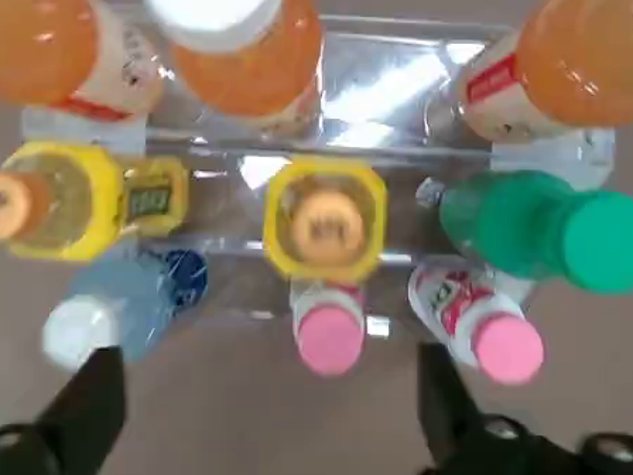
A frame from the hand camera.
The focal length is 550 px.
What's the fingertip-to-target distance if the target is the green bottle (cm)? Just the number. 18.4
